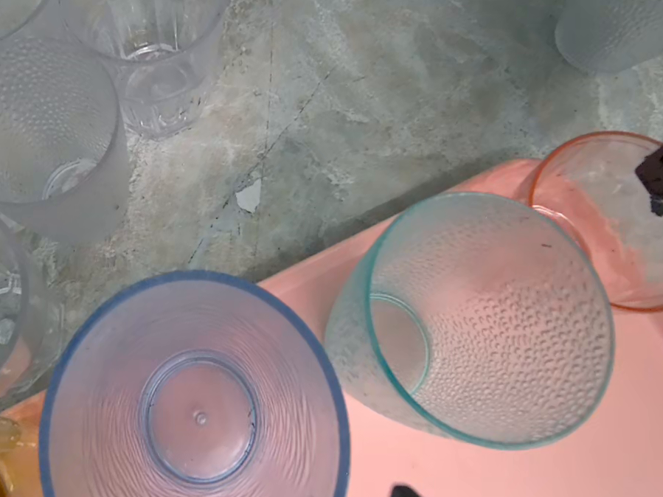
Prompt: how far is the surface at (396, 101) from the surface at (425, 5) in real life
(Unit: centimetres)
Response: 7.5 cm

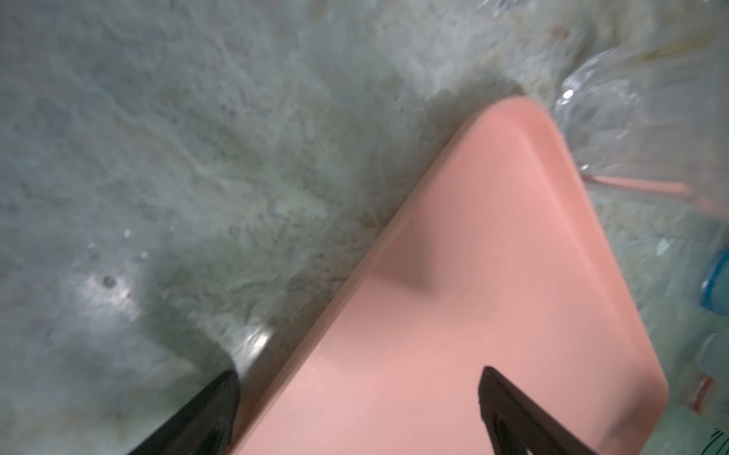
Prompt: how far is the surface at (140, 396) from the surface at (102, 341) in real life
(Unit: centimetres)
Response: 2.2 cm

